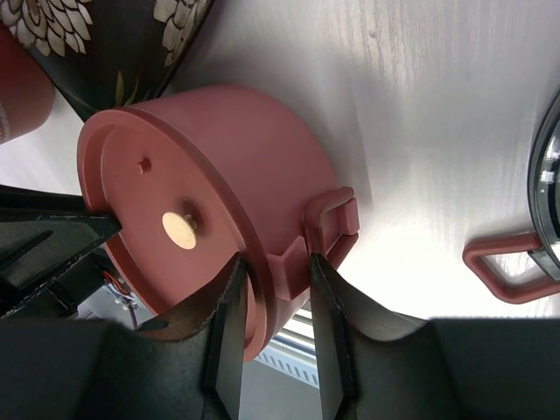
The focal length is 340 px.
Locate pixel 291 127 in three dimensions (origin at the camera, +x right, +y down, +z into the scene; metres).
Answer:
(0.004, -0.041, 0.163)

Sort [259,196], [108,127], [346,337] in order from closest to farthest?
[346,337], [259,196], [108,127]

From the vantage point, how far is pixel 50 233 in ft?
0.649

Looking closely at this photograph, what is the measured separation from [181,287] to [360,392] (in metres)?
0.169

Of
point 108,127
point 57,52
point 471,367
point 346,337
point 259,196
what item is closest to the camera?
point 471,367

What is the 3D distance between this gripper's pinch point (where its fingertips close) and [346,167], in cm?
6.7

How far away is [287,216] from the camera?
5.60 inches

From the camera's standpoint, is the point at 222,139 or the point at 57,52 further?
the point at 57,52

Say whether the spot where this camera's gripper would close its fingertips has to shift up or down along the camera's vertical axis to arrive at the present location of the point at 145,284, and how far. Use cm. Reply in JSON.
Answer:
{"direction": "down", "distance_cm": 2.9}

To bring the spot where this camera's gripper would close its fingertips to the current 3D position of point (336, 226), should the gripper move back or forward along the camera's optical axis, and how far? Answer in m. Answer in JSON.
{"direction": "forward", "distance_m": 0.025}

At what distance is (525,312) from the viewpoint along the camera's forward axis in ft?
0.575

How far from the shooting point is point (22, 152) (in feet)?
1.468

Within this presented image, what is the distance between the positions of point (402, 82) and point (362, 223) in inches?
3.28

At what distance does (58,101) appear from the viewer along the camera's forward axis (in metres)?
0.314

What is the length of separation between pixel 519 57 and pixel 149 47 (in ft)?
0.604

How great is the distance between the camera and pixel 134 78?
22.0cm

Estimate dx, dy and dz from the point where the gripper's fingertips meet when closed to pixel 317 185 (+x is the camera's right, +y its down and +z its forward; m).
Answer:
(0.017, -0.033, 0.010)

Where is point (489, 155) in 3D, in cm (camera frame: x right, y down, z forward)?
(8.6, -2.4, 14.1)

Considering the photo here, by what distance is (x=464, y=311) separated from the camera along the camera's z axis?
0.645 feet

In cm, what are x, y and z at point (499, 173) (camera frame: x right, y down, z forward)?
(9.1, -1.7, 14.3)

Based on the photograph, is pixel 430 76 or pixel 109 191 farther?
pixel 109 191

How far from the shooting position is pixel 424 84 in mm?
139

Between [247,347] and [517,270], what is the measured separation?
0.137m

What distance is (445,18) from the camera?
0.123 metres

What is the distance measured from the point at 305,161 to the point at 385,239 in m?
0.074

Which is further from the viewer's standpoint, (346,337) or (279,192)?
(279,192)

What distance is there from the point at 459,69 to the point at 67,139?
364 millimetres
